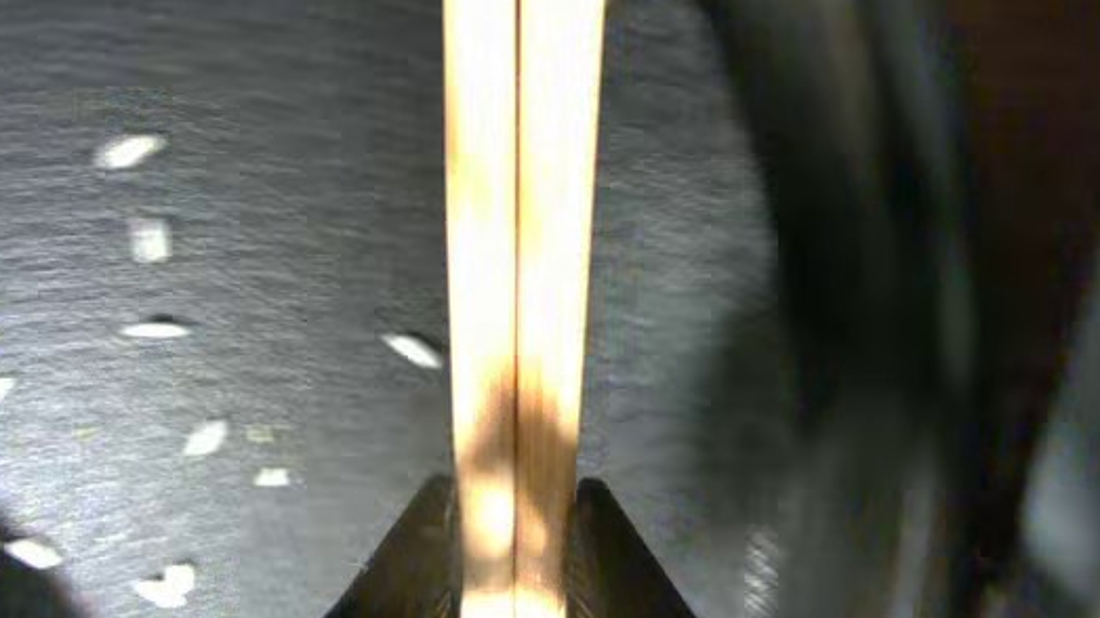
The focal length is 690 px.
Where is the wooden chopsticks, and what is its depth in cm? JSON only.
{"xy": [524, 179], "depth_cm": 8.0}
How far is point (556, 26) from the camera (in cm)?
7.6
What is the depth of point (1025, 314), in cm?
10.6
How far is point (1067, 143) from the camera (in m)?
0.096
